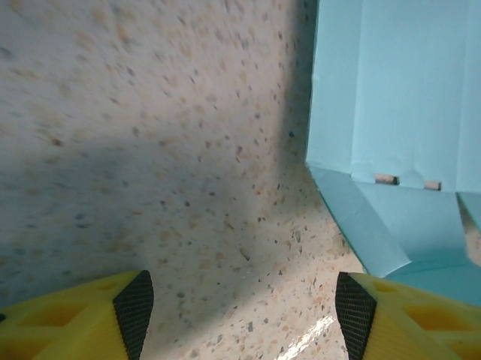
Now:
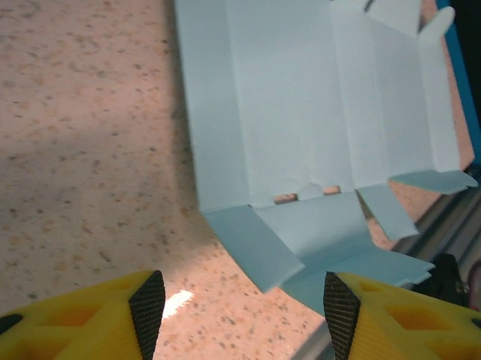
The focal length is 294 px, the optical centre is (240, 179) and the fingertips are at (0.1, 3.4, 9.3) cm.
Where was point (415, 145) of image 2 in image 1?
out of view
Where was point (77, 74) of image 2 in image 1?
[223, 44]
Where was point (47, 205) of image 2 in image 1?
[194, 196]
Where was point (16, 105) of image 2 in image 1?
[165, 81]
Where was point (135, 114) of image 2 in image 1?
[277, 93]
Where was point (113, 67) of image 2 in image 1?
[257, 36]
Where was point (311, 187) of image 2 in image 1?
[413, 174]
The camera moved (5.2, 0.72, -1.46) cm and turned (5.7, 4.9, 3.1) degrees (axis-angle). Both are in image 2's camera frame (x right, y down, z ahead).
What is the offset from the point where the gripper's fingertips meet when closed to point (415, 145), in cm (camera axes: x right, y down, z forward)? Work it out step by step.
Match in image 1: out of view, so can't triangulate
Depth ≈ 28.5 cm
Right of the camera ≈ 17.2 cm
Down from the camera ≈ -3.4 cm
Offset = (right, down, depth) - fingertips = (17.2, -3.4, 28.5) - (0.1, 3.4, 9.3) = (17.1, -6.8, 19.2) cm
Between the fingers? no
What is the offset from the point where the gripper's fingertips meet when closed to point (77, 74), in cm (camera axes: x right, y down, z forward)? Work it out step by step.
Match in image 1: (223, 44)
Lens distortion: small
Without the rotation = (223, 44) rotated by (-5.7, -4.9, -3.1) degrees = (192, 79)
Shift in x = 192 - 77 = 115 px
Pixels from centre = 192 - 240 = -48 px
Depth = (focal length × move right - pixels from centre × move ahead) / shift = (294 × 5.2 - (-48) × (-1.46)) / 115 = (1528.8 - 70.08) / 115 = 1458.72 / 115 = 12.7 cm
Right of the camera = (x - centre x) × depth / focal length = (77 - 240) × 12.7 / 294 = -7.0 cm
Down from the camera = (y - centre y) × depth / focal length = (74 - 179) × 12.7 / 294 = -4.5 cm
Offset = (right, down, depth) - fingertips = (-7.0, -4.5, 12.7) - (0.1, 3.4, 9.3) = (-7.1, -7.9, 3.4) cm
Between the fingers? no
